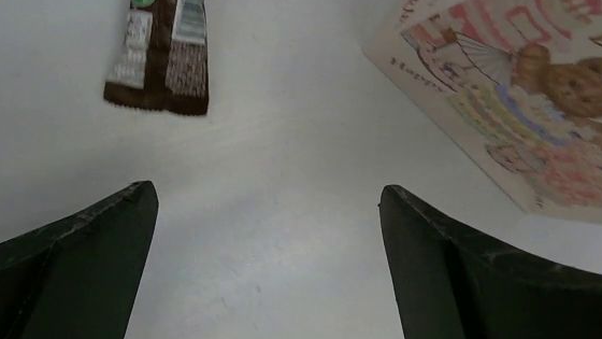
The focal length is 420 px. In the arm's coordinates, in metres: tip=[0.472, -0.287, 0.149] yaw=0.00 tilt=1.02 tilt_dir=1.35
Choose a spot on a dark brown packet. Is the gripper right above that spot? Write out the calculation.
Dark brown packet: pixel (165, 18)
Spot straight below the gripper: (204, 190)
Error right in the picture ≈ -0.031 m
Error up in the picture ≈ 0.098 m
Picture right, in the arm's axes = (cos(yaw), sin(yaw)) = (cos(0.00), sin(0.00)) = (1.000, 0.000)
Picture up, in the arm's axes = (-sin(yaw), cos(yaw)) = (0.000, 1.000)
Move = error right × picture right + error up × picture up = -0.031 × (1.000, 0.000) + 0.098 × (0.000, 1.000) = (-0.031, 0.098) m
Goal = tip + move = (0.472, -0.287) + (-0.031, 0.098) = (0.441, -0.189) m
Length of the move = √((-0.031)² + 0.098²) = 0.103 m
Lined up (within 0.02 m)? 0.103 ≥ 0.02, so no
